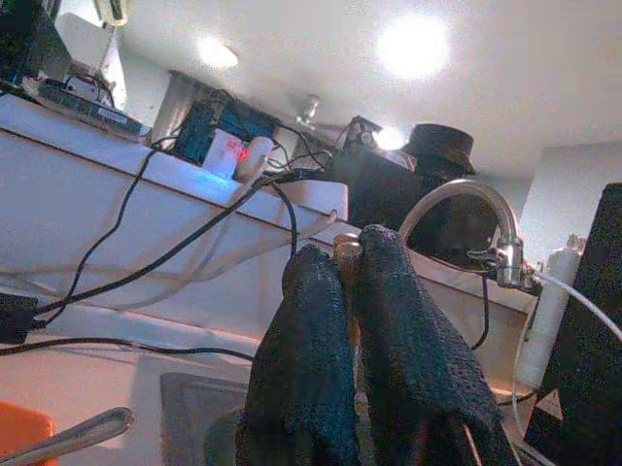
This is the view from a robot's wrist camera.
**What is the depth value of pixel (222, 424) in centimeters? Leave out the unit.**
40.5

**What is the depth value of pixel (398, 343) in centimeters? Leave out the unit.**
6.5

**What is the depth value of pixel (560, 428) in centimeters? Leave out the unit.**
58.5

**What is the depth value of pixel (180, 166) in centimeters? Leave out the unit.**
47.1

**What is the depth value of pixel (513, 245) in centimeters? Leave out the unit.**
41.0

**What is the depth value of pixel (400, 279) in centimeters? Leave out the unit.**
7.9

